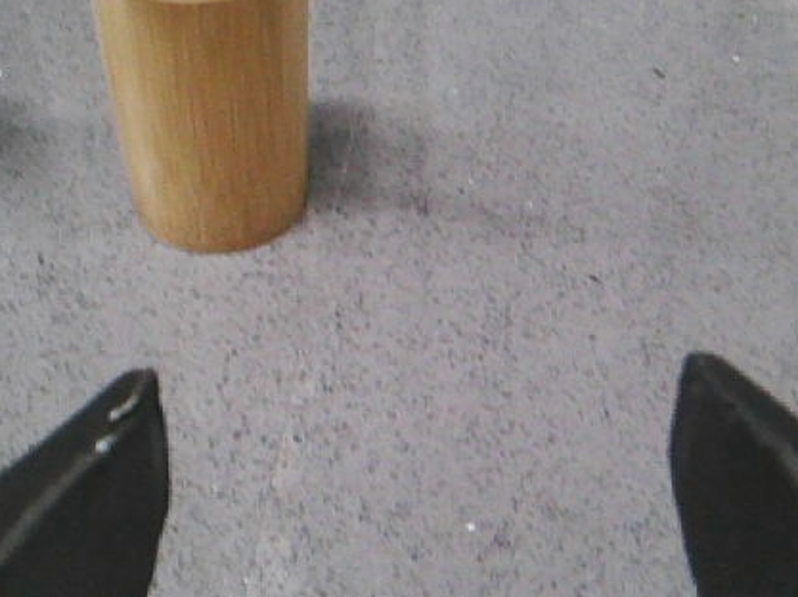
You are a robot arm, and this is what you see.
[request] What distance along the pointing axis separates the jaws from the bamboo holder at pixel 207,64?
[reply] 0.236 m
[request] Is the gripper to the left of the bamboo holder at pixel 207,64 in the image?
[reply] no
